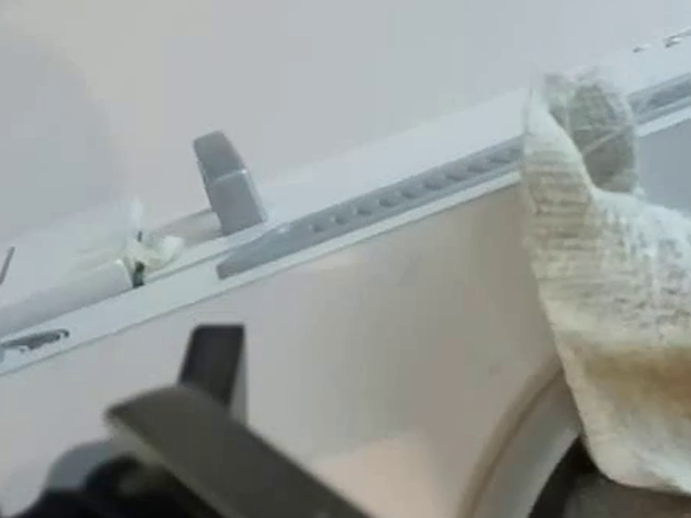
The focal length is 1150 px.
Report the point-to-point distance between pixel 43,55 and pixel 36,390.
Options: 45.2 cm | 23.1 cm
45.2 cm
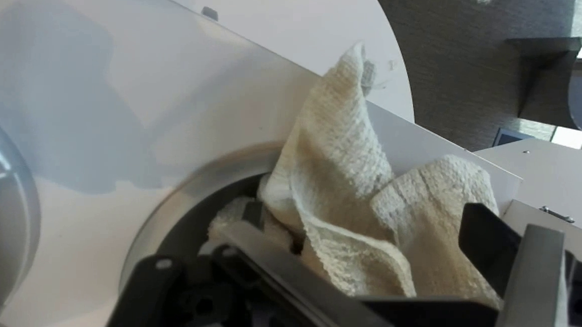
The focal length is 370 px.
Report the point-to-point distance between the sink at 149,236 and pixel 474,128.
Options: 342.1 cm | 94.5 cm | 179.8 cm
179.8 cm
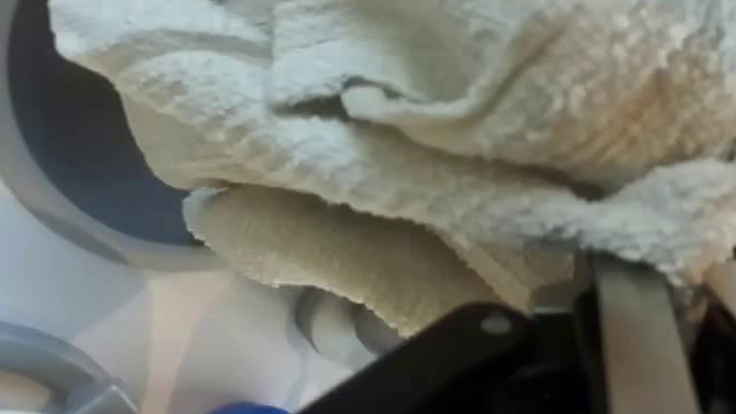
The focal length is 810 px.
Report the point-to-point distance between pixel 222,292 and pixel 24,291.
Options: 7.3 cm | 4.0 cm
7.3 cm
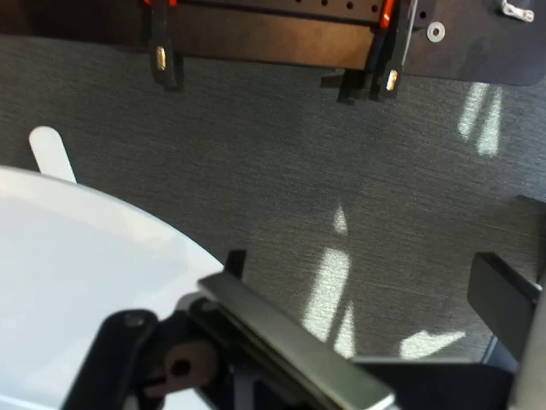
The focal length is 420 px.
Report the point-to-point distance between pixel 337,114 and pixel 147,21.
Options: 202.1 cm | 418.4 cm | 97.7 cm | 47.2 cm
97.7 cm
